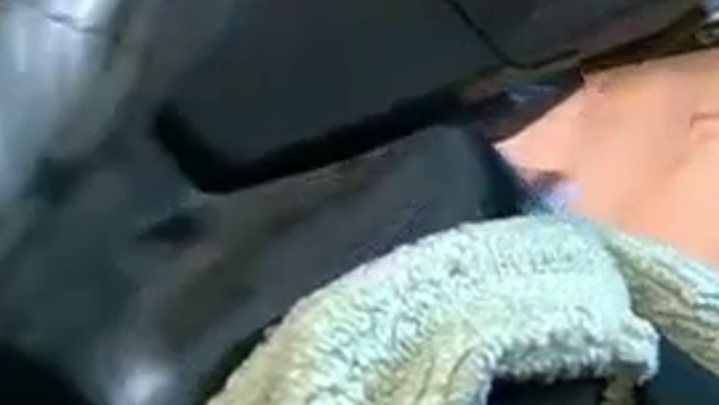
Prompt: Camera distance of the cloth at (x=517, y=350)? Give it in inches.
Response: 3.3 in or so.

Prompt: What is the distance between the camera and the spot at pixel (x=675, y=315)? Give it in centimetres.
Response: I'd say 9.5 cm.

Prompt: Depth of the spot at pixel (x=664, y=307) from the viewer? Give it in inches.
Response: 3.8 in or so.

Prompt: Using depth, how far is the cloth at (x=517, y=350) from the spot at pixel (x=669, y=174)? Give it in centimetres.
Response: Looks like 39.8 cm.

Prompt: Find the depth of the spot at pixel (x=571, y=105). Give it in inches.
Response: 23.1 in.

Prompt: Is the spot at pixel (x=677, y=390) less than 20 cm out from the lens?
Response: Yes.

